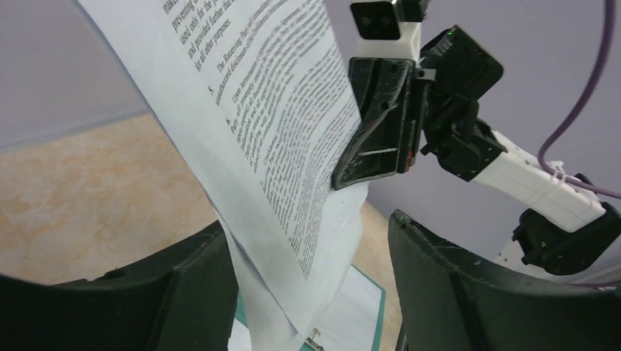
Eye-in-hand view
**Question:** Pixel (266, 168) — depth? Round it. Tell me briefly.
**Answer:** Judging by eye, pixel (266, 168) is 16cm from the camera.

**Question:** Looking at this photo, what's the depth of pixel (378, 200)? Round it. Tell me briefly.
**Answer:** From the lens, pixel (378, 200) is about 99cm away.

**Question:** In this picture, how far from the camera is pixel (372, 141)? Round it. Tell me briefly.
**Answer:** In camera coordinates, pixel (372, 141) has a depth of 27cm.

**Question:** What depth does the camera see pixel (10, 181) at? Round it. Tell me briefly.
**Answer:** Judging by eye, pixel (10, 181) is 44cm from the camera.

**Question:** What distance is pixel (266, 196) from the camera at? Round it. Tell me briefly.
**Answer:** Pixel (266, 196) has a depth from the camera of 17cm.

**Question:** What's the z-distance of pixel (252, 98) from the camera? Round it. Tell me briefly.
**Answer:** Pixel (252, 98) has a depth from the camera of 15cm.

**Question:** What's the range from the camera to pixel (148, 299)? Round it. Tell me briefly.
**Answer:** In this image, the depth of pixel (148, 299) is roughly 6cm.

